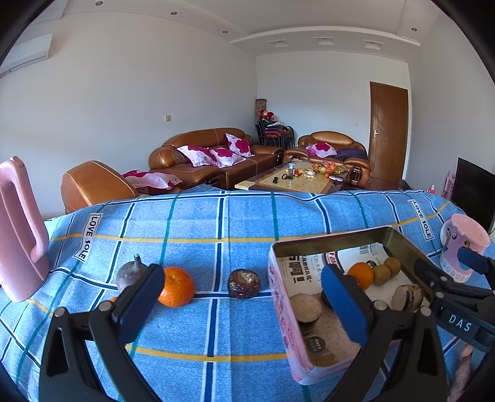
50mm: is the dark purple-brown fruit near x=243, y=284 wider than that?
Options: Yes | No
No

distance from camera to the dark purple-brown fruit near x=243, y=284?
Options: 305mm | 777mm | 487mm | 191mm
191mm

